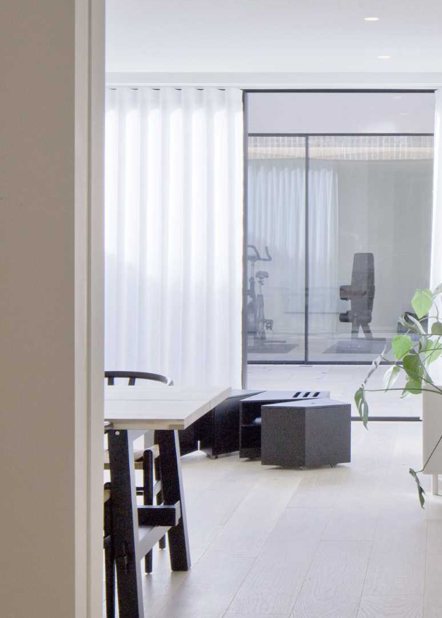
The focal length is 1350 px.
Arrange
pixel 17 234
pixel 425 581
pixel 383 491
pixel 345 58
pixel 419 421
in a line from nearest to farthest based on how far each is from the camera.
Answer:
pixel 17 234
pixel 425 581
pixel 383 491
pixel 345 58
pixel 419 421

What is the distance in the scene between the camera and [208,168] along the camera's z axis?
9989 mm

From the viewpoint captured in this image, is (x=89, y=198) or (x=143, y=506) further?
(x=143, y=506)

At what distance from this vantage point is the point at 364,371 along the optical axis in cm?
1044

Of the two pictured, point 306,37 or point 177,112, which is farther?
point 177,112

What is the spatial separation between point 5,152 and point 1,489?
2.67 feet

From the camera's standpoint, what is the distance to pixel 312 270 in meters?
10.5

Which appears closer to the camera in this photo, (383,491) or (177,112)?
(383,491)

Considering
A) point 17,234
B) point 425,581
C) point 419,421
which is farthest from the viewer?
point 419,421

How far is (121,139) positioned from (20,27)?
6.80 meters

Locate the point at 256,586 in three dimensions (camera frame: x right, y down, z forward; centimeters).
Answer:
(14, 108, 524)

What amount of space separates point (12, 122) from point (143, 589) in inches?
99.4

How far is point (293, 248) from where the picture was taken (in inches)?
413

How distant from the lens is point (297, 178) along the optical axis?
10.5 meters

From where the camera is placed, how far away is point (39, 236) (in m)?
3.25

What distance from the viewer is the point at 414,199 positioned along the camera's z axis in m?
10.5

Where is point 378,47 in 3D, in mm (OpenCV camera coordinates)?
(979, -1626, 8512)

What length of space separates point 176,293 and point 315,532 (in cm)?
392

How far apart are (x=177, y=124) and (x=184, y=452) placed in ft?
8.22

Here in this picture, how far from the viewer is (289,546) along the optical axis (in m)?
6.00

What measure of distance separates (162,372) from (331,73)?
8.11 feet

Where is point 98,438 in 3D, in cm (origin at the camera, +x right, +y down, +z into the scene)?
(-32, 33, 346)

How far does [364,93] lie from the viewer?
1040cm
